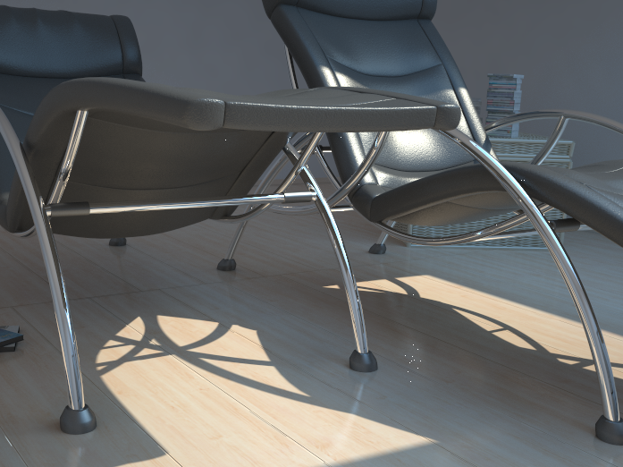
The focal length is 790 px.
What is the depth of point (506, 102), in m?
3.720
